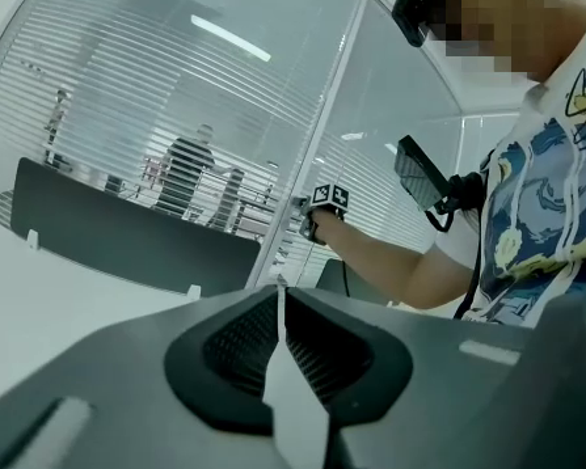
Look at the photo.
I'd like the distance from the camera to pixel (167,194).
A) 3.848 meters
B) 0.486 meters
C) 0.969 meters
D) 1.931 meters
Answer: B
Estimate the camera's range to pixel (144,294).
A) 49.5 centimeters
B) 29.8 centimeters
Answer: A
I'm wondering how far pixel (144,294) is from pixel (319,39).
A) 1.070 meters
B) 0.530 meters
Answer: A
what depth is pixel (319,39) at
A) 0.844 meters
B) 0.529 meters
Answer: B
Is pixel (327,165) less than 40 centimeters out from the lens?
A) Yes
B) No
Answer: B
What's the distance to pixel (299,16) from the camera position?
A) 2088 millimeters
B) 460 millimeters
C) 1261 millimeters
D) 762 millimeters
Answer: B
